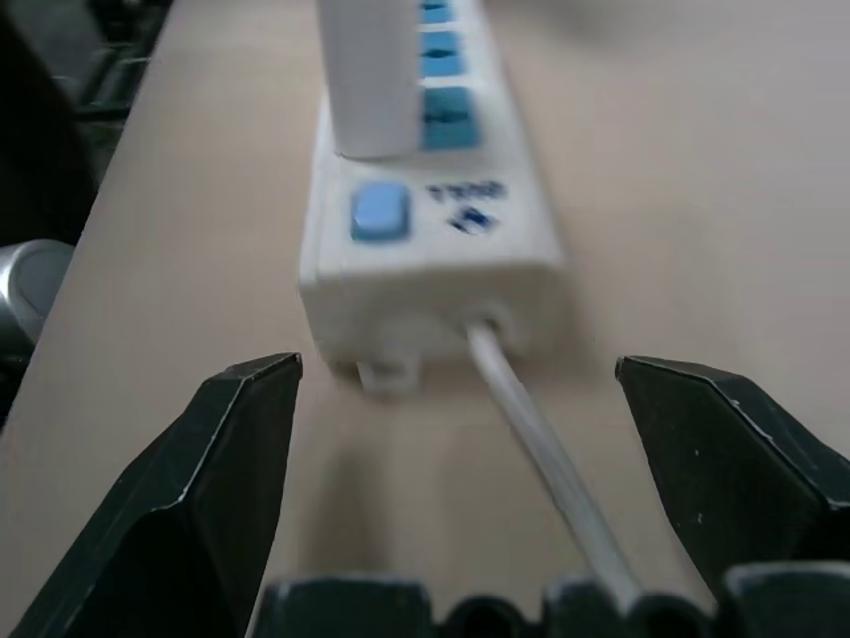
(1) Does the blue switch measure less than 3 cm from side to side?
Solution: Yes.
